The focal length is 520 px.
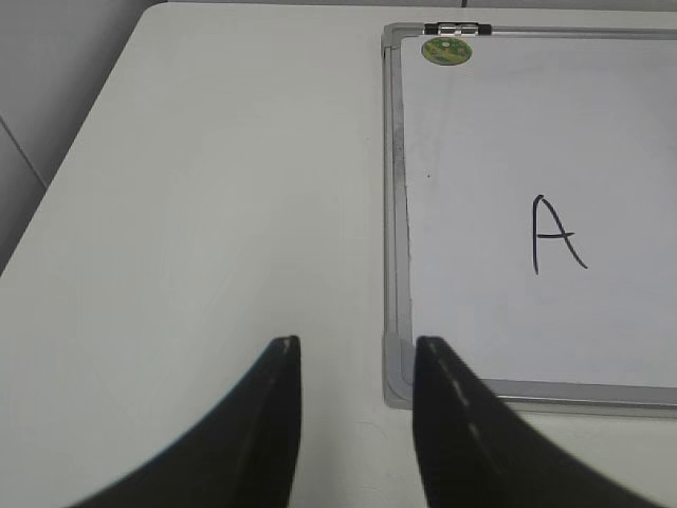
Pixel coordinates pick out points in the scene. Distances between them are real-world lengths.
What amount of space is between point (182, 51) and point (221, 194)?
9.28 inches

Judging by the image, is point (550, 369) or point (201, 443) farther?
point (550, 369)

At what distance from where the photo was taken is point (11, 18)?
46.9cm

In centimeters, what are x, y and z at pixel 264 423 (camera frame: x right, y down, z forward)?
(-1.2, 2.9, 8.2)

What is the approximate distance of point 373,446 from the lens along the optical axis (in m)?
0.33

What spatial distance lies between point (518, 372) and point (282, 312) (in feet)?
0.56

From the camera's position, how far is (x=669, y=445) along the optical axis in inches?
12.87

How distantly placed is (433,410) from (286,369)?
0.094ft

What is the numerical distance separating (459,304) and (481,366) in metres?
0.05

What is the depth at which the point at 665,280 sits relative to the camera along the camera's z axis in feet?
1.29

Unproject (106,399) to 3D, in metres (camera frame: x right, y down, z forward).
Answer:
(-0.154, 0.108, 0.349)

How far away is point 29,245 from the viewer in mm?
429

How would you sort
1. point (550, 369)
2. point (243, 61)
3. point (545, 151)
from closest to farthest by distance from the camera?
point (550, 369)
point (545, 151)
point (243, 61)

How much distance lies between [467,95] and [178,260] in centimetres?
32.8

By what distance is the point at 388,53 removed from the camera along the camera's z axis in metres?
0.58

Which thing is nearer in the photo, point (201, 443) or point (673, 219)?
point (201, 443)

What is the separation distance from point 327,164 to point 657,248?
28.0 centimetres

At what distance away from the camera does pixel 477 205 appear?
1.450ft

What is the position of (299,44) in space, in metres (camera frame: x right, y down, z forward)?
(-0.045, -0.222, 0.605)

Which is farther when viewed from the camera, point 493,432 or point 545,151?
point 545,151

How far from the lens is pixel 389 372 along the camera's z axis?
34.9 cm

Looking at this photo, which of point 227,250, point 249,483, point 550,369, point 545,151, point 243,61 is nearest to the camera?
point 249,483

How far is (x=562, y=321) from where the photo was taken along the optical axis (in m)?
0.37
